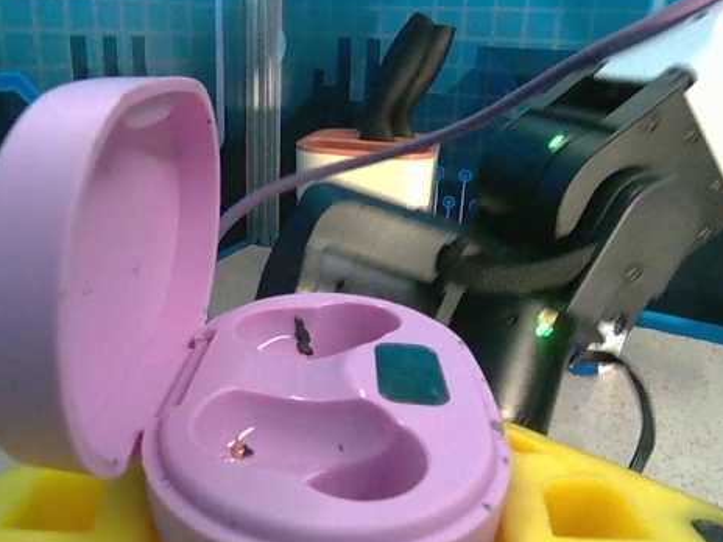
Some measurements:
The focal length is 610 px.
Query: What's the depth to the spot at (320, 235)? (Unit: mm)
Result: Maybe 202 mm.
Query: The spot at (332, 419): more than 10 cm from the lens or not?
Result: no
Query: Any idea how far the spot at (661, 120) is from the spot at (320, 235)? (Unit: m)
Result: Somewhere around 0.118 m.
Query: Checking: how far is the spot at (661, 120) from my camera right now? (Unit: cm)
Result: Approximately 20.1 cm.
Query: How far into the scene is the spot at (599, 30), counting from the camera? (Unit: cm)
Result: Looks like 69.2 cm.
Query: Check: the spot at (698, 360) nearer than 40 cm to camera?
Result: no
